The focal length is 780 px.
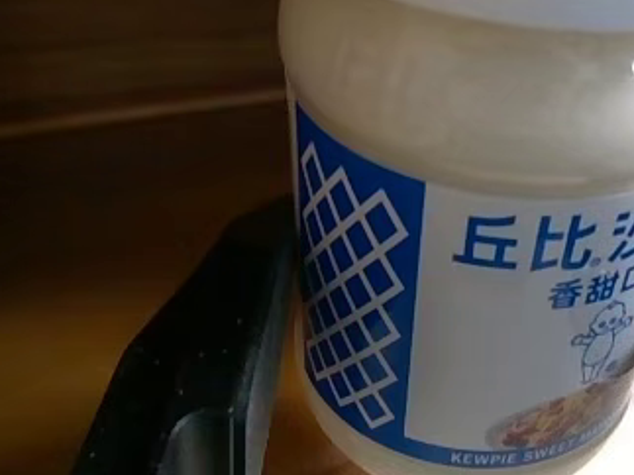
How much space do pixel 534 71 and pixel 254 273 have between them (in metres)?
0.041

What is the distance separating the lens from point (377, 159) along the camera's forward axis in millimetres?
75

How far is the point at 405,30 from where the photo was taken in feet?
0.222

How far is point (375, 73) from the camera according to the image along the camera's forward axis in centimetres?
7.1

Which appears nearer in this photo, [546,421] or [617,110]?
[617,110]

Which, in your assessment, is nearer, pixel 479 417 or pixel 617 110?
pixel 617 110

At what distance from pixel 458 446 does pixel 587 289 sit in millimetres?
30

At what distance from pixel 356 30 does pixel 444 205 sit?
1.9 centimetres

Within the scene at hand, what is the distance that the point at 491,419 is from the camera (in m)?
0.094

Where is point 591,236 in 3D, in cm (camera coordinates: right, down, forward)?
(2.8, 0.0, 7.5)

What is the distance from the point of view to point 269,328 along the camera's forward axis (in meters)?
0.088

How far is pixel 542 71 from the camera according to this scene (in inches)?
2.55

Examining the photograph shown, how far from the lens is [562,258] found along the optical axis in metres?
0.077

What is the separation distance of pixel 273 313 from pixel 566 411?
0.038 m

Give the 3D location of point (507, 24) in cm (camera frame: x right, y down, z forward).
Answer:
(1.6, -1.8, 6.4)

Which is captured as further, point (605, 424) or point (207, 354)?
point (605, 424)

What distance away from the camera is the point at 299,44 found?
79mm

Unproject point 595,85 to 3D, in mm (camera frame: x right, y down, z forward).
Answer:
(25, -14, 65)

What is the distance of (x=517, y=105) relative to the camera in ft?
0.218

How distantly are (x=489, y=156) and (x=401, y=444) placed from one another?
0.156 ft

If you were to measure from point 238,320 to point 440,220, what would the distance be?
0.078 feet
